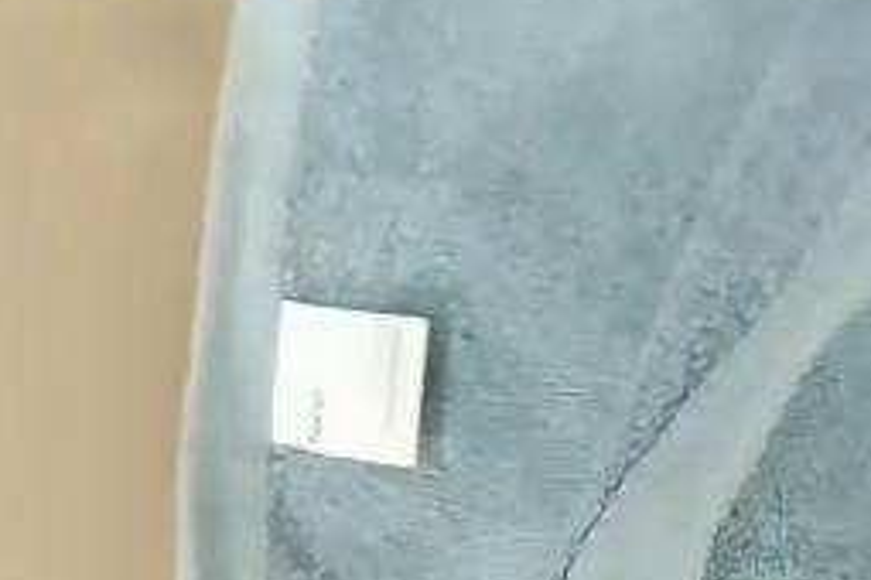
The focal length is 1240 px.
From the lens, the small white label is about 26 centimetres away.
From the viewpoint of this photo, the towel is 25 centimetres away.
The small white label @ (346, 366) lies at a distance from the towel @ (688, 42) of about 10 centimetres.
